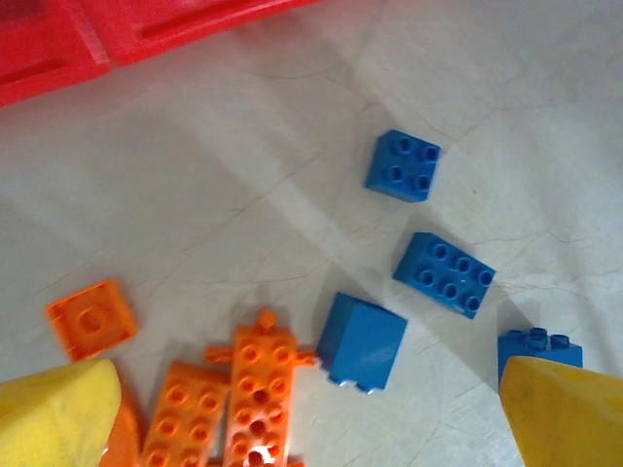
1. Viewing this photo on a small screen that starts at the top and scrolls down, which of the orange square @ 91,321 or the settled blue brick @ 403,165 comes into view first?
the settled blue brick
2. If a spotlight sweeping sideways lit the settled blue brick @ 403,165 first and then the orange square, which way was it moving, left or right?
left
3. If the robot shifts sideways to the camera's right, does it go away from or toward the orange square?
away from
